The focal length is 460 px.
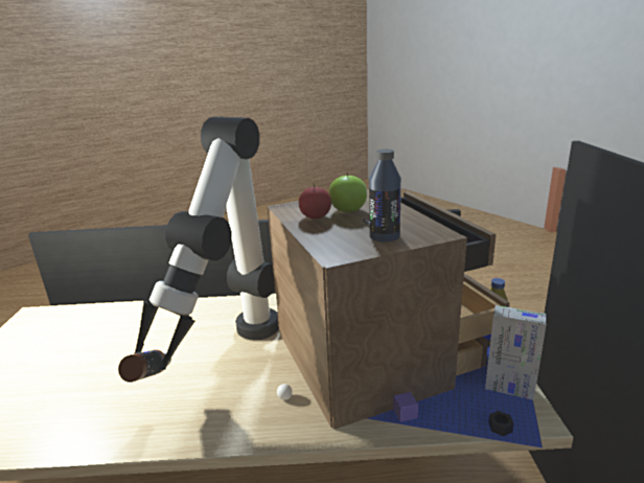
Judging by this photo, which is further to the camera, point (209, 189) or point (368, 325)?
point (209, 189)

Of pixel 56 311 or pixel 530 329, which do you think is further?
pixel 56 311

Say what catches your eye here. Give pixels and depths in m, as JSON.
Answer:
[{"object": "box", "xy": [515, 351], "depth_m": 0.899}, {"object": "block", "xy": [405, 407], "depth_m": 0.874}, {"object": "bottle", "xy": [385, 199], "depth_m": 0.800}, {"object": "nut", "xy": [502, 419], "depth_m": 0.869}]

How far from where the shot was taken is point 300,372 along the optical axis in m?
1.038

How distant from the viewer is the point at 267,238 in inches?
57.54

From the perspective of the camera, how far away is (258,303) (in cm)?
114.6

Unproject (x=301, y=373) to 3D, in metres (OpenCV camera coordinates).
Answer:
(-0.046, 0.296, 1.031)

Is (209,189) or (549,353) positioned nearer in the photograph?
(209,189)

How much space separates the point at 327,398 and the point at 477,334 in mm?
344

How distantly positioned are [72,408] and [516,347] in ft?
3.008

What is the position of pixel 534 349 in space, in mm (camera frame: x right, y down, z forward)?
(407, 207, 881)

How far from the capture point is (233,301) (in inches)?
53.05

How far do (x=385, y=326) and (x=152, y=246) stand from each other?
3.005 ft

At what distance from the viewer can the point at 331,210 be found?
1005 mm

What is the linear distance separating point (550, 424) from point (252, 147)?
0.809 m

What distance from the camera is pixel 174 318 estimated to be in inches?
50.29

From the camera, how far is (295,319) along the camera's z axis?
99.2cm

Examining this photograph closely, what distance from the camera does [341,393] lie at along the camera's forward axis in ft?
2.795
